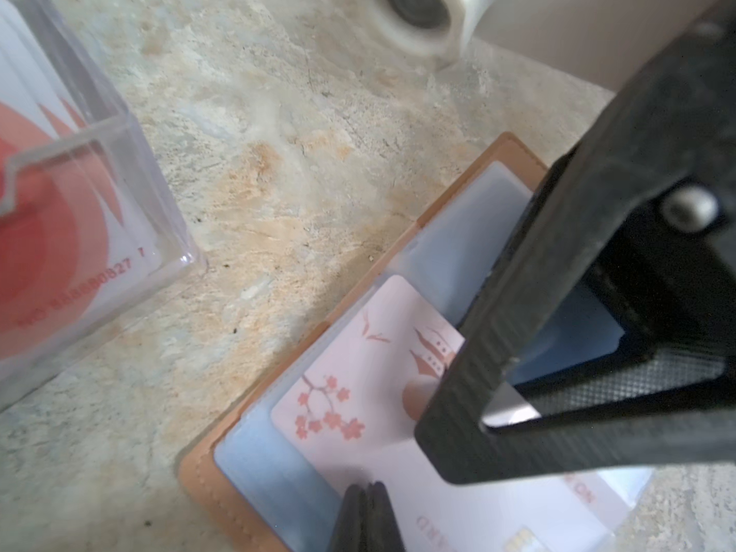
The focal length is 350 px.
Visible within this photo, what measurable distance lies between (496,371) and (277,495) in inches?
2.44

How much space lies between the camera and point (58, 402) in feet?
0.268

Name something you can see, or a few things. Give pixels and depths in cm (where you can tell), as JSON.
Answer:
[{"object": "white credit card", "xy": [369, 382], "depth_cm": 10.1}, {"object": "clear acrylic box", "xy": [46, 215]}]

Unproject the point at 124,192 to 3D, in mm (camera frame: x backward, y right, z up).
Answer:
(-90, -62, 20)

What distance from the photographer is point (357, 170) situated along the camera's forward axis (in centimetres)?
13.8

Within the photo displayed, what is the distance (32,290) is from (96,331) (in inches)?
0.63

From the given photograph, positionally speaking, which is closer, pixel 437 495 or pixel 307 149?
pixel 437 495

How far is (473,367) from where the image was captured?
7.4 cm

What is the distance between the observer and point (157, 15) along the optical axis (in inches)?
5.33

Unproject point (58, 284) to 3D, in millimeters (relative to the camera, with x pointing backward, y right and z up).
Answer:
(-84, -76, -2)

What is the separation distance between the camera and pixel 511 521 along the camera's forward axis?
95 mm

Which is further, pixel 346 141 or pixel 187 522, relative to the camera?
pixel 346 141

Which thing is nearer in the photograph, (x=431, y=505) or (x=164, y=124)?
(x=431, y=505)

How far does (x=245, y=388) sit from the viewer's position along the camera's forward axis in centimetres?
9.6

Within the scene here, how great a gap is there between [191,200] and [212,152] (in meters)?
0.020

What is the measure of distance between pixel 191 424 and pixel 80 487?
2.5 cm

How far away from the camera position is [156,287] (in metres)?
0.098

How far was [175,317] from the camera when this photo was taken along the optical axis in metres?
0.097
